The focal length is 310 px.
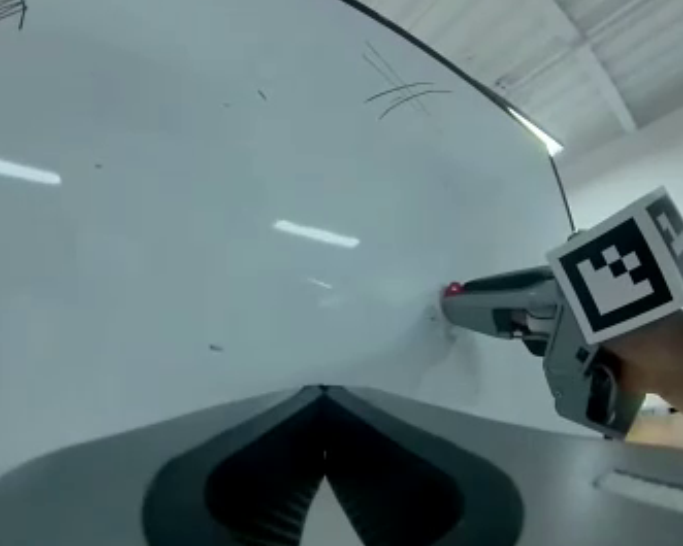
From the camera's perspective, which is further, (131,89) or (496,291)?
(496,291)

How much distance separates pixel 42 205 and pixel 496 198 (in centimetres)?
51.5

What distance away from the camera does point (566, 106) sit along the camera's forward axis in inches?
87.10

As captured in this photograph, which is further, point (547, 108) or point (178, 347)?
point (547, 108)

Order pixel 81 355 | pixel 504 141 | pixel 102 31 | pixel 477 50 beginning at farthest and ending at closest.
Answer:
1. pixel 477 50
2. pixel 504 141
3. pixel 102 31
4. pixel 81 355

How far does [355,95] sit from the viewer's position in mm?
309

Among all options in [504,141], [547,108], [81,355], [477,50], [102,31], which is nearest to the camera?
[81,355]

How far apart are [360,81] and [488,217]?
0.248 meters

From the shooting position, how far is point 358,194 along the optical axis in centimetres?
27.2

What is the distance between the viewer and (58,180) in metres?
0.138

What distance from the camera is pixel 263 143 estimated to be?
22.7 cm

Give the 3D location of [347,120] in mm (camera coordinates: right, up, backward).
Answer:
(7, 153, -290)

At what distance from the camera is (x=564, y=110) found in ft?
7.456

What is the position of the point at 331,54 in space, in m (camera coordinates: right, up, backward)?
(-0.009, 0.248, -0.304)

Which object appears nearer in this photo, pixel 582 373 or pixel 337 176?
pixel 582 373

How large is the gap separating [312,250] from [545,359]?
0.192 metres

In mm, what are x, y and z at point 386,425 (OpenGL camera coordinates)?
(13, -43, -84)

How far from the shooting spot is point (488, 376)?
323 mm

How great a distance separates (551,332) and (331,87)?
0.299m

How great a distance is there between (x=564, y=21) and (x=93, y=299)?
261.3cm

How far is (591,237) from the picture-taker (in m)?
0.161

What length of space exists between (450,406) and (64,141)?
36.9cm

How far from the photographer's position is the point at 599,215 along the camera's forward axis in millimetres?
2648
